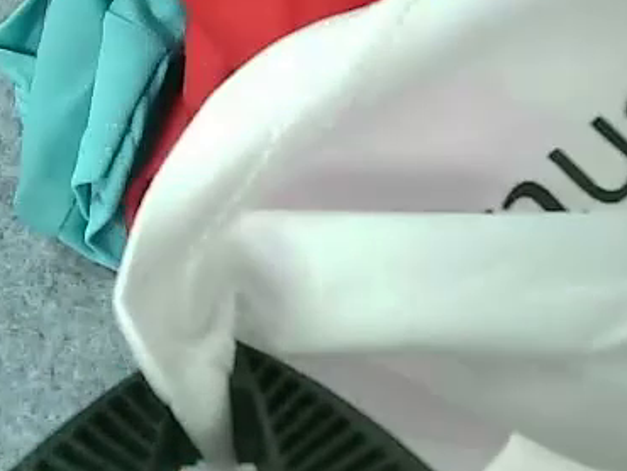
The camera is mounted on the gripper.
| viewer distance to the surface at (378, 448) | 10.3 centimetres |
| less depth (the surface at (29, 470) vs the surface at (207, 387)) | the surface at (29, 470) |
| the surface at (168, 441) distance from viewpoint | 11.1 centimetres |
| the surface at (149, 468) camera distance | 10.1 centimetres |
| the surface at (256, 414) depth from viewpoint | 11.5 centimetres |
